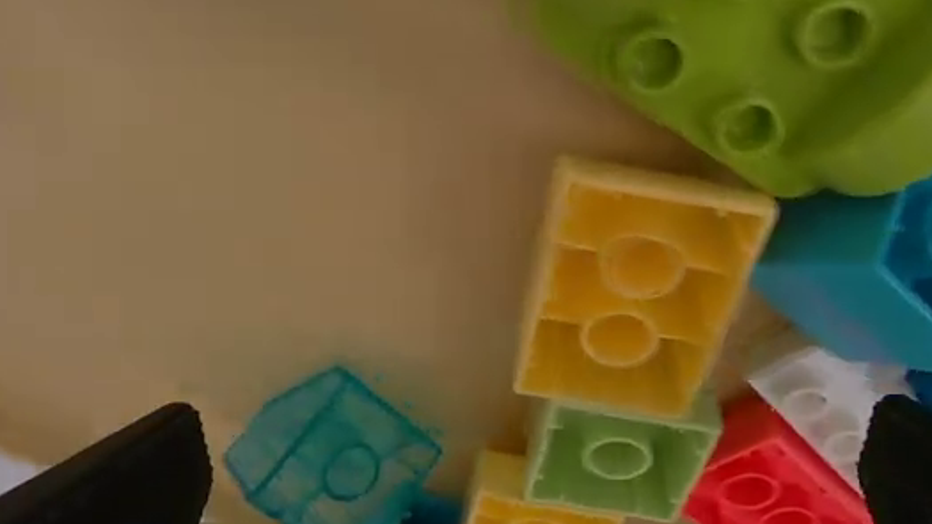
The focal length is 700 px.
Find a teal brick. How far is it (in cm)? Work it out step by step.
Pixel: (334, 457)
Endpoints: (261, 408), (402, 514)
Apparent size = √((402 - 261)² + (514 - 408)²) = 176 px
Actual size ≈ 4.4 cm
Depth = focal length · actual size / apparent size = 700 · 4.4 / 176 = 17.5 cm
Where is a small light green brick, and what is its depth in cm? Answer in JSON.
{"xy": [620, 457], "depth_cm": 14.0}
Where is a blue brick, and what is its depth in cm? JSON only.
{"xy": [909, 262], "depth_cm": 10.2}
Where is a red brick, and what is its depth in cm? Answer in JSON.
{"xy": [785, 501], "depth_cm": 15.9}
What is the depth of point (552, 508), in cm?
15.1
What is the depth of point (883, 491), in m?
0.090
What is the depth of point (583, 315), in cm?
11.8
